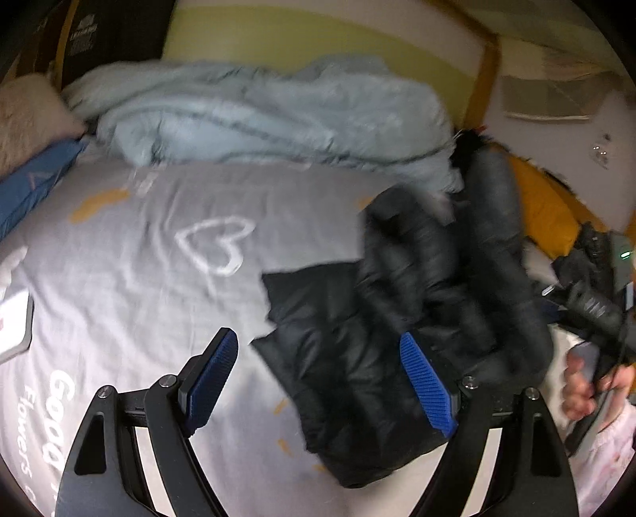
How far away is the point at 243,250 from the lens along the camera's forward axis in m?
0.319

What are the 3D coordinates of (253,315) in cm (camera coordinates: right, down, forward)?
(-6.5, 5.1, 24.2)

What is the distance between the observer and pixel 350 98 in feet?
1.908

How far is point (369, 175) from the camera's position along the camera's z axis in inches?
25.06

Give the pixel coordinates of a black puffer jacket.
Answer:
(402, 318)

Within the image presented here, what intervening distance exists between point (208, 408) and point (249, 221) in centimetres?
32.7

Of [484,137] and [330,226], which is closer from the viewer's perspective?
[330,226]

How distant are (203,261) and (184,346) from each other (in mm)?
124

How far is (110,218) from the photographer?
29.6cm

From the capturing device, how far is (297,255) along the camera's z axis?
33.1 cm

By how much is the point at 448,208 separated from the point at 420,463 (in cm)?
62.1

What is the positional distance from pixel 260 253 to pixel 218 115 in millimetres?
383

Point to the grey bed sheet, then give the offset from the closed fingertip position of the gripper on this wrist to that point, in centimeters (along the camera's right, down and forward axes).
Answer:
(139, 259), offset (-22.6, -4.3, 12.3)

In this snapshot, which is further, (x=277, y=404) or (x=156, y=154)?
(x=156, y=154)

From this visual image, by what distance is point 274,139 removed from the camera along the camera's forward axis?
1.735ft

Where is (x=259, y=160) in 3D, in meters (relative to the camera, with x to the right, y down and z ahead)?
(-0.141, -0.259, 0.549)

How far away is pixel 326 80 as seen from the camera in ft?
1.835

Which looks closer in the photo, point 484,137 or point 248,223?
point 248,223

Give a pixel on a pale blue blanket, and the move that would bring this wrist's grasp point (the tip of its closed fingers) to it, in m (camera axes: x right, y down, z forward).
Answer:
(258, 115), offset (-0.135, -0.384, 0.352)

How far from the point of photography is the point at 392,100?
0.563 meters
